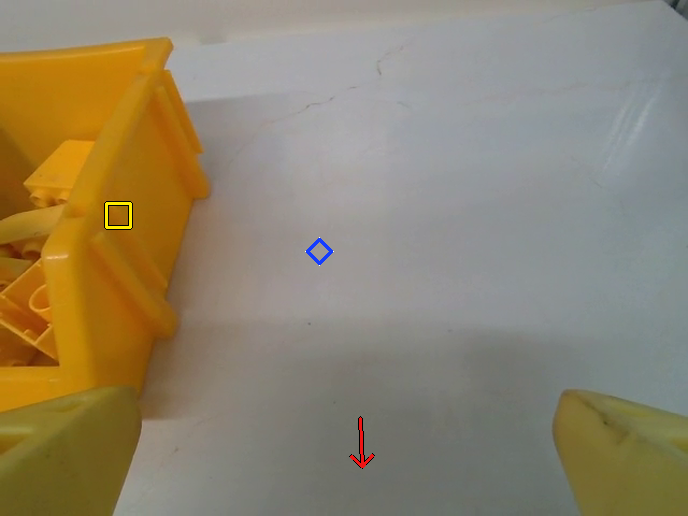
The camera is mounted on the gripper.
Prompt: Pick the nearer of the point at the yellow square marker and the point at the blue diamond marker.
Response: The point at the yellow square marker

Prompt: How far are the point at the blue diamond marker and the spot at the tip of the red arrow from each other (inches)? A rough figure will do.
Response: About 4 inches

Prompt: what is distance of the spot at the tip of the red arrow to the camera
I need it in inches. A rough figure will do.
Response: About 6 inches

